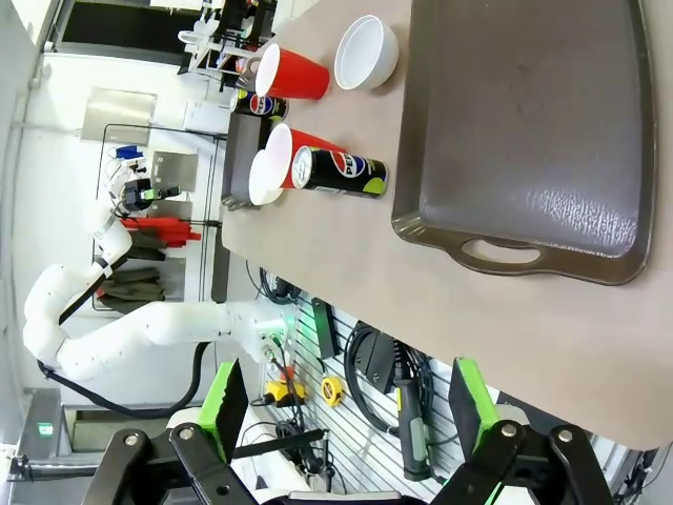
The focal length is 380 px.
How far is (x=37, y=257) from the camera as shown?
3223 millimetres

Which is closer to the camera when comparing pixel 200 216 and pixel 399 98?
pixel 399 98

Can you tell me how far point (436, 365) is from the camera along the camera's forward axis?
60.2cm

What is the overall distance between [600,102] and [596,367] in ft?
0.718

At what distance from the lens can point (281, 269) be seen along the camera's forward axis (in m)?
0.762

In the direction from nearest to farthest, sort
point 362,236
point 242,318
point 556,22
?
point 556,22
point 362,236
point 242,318

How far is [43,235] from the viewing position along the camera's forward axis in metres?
3.227

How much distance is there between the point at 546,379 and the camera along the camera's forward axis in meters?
0.294

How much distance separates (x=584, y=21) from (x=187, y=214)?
4299mm

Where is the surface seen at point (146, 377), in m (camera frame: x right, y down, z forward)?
(-2.305, 1.373, 3.967)

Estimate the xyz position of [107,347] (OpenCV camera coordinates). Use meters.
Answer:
(-0.599, 0.222, 0.833)

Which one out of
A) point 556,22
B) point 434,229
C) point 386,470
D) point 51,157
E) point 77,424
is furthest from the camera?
point 77,424

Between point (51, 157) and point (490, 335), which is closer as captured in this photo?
point (490, 335)

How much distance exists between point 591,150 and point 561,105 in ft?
0.171

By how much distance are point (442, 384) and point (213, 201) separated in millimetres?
4048

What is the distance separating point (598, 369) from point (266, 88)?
1.980 feet

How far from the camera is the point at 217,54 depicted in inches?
120.25

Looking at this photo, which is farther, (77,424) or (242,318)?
(77,424)

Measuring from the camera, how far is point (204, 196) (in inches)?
162.16

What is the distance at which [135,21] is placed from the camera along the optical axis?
10.637ft

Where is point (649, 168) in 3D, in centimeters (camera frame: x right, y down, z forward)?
(22.7, -6.8, 21.1)

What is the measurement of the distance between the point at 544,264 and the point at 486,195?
10.3cm

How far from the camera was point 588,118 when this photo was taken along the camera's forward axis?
25.8cm
